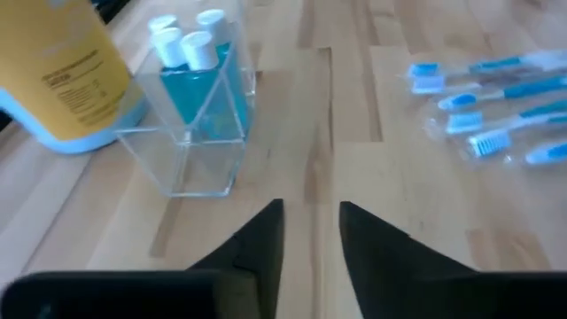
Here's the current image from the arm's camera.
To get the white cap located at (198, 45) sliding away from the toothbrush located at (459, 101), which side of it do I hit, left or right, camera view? right
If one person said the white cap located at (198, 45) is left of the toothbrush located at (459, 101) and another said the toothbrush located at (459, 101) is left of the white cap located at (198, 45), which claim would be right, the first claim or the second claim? the first claim
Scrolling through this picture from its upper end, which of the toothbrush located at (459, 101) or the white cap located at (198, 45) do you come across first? the white cap
